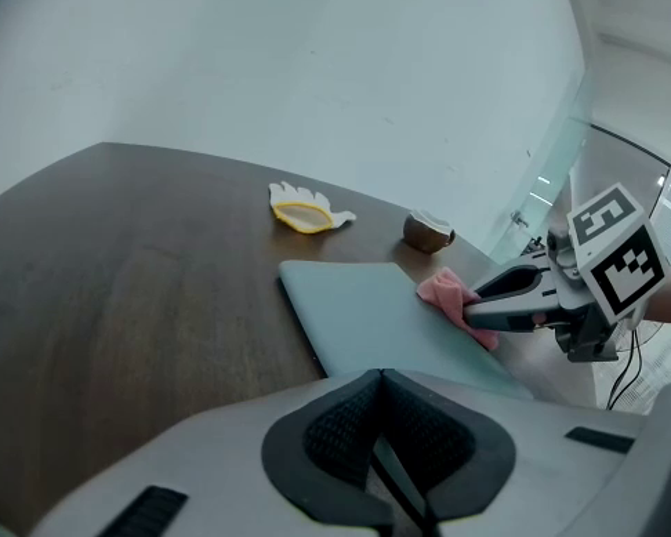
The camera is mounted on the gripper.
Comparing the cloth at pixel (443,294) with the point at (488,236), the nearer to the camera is the cloth at pixel (443,294).
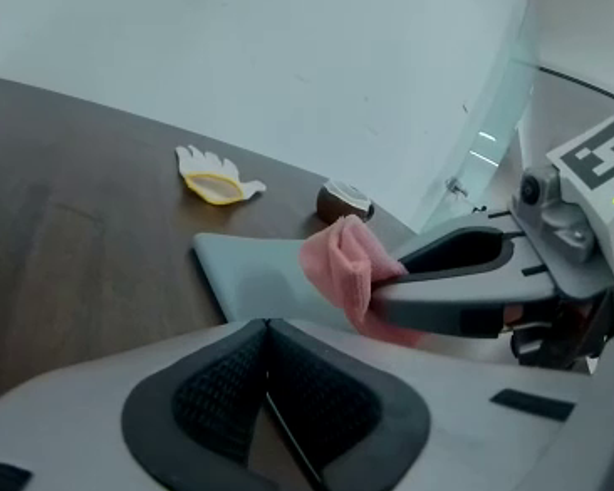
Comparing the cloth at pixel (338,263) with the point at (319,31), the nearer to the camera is the cloth at pixel (338,263).
